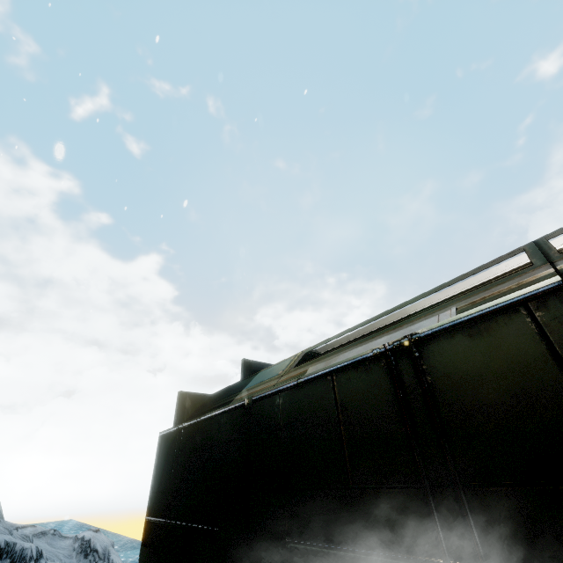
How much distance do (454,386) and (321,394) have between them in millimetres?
1342

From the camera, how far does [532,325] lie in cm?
183

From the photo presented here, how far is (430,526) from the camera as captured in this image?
6.28ft

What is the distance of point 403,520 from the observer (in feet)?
6.73

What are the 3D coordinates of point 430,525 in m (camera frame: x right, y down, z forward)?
(1.01, 1.66, 1.92)

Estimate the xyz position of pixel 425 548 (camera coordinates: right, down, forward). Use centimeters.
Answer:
(97, 180, 190)

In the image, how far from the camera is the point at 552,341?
1730mm

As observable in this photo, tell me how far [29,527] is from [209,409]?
29.2 feet

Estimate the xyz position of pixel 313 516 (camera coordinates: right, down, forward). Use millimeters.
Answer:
(300, 2196, 2627)

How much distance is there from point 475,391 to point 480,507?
68 cm

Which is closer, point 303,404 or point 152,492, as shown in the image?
point 303,404

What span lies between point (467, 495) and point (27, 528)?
13357 mm

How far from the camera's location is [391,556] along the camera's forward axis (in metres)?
2.04

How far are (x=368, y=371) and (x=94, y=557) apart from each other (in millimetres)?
11239

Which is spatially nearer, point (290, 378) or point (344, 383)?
point (344, 383)

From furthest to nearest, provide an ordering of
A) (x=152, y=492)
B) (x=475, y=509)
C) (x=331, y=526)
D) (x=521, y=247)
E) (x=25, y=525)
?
(x=25, y=525) → (x=152, y=492) → (x=521, y=247) → (x=331, y=526) → (x=475, y=509)

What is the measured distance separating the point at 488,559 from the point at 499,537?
5.7 inches

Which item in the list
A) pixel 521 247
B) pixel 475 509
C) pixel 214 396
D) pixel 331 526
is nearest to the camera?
pixel 475 509

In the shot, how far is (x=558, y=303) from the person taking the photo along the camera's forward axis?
1.77 meters

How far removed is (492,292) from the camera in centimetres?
256

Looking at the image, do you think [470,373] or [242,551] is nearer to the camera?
[470,373]

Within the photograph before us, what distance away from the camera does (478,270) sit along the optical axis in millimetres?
3250

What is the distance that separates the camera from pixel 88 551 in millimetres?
8492
